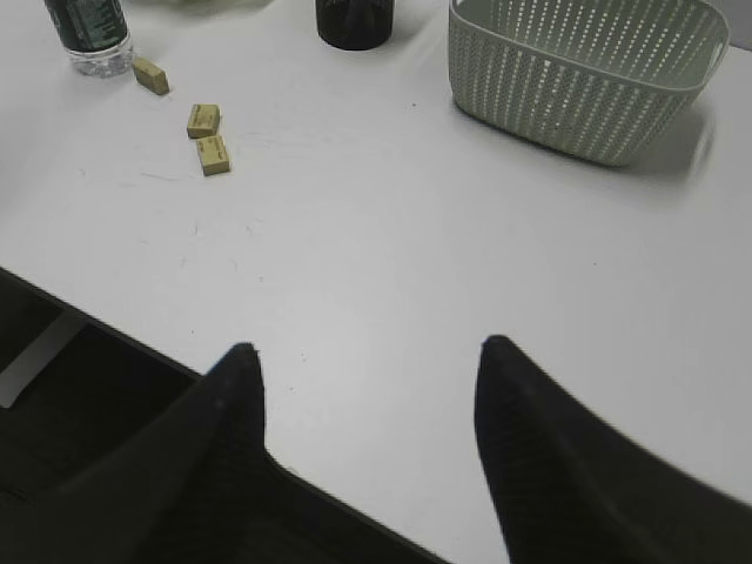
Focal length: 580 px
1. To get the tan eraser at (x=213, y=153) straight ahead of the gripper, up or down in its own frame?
down
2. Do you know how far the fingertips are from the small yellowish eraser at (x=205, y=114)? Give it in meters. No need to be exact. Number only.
0.42
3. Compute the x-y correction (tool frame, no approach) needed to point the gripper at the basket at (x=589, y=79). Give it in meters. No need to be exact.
right by 0.16 / up by 0.02
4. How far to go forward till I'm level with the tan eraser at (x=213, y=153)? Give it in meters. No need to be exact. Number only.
0.36
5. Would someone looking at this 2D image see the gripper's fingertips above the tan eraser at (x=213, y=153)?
no
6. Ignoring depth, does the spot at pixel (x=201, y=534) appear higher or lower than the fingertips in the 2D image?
lower
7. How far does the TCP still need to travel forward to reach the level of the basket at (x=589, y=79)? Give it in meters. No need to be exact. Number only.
0.33
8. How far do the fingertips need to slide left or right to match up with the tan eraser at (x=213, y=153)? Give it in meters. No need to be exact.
left by 0.12
